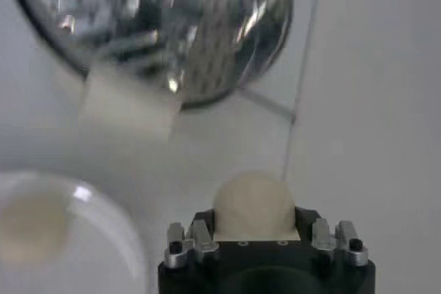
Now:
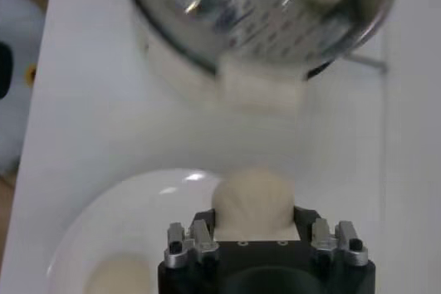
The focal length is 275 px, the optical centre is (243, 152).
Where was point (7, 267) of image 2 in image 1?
out of view
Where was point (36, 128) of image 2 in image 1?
out of view
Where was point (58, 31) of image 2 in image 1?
out of view
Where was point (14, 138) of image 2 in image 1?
out of view
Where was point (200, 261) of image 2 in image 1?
on the gripper
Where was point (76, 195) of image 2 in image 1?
out of view
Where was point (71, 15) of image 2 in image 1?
out of view
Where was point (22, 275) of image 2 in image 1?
out of view
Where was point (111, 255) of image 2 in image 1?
out of view
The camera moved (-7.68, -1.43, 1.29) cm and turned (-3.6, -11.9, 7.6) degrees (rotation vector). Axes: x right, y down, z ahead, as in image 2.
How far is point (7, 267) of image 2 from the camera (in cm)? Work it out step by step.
Match in image 1: out of view, so can't triangulate
Depth ≈ 32.6 cm
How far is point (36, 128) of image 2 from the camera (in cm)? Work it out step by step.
Match in image 1: out of view, so can't triangulate
Depth ≈ 34.5 cm
